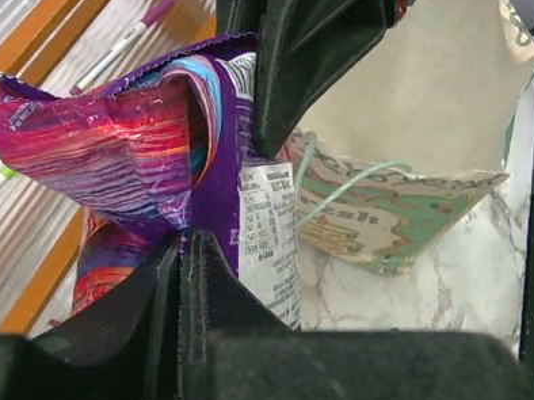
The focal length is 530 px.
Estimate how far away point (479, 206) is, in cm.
57.9
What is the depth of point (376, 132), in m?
0.571
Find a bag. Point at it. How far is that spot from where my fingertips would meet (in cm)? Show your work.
Where the fingertips would meet: pixel (185, 242), depth ≈ 14.9 cm
Bag: pixel (445, 129), depth ≈ 51.5 cm
Forward = object depth - fingertip depth = 51.5 - 14.9 = 36.6 cm
Right of the fingertips ≈ 23.5 cm
Down from the fingertips ≈ -6.4 cm
Straight-line distance = √(forward² + right² + down²) = √(36.6² + 23.5² + (-6.4)²) = 44.0 cm
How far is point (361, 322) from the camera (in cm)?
52.4
